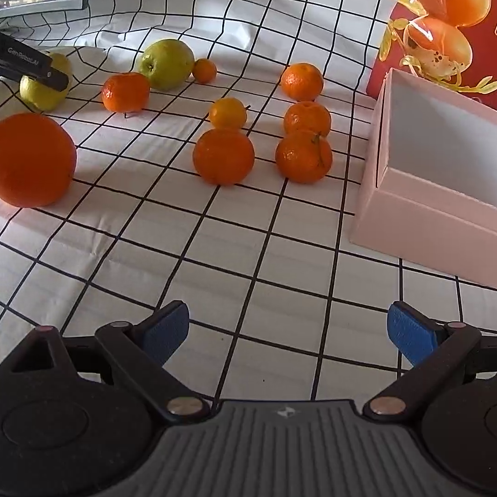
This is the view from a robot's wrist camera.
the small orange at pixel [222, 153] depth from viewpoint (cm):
23.5
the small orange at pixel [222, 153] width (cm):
4.5
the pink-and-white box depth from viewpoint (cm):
31.8
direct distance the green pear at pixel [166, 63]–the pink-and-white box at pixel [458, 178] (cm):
32.1
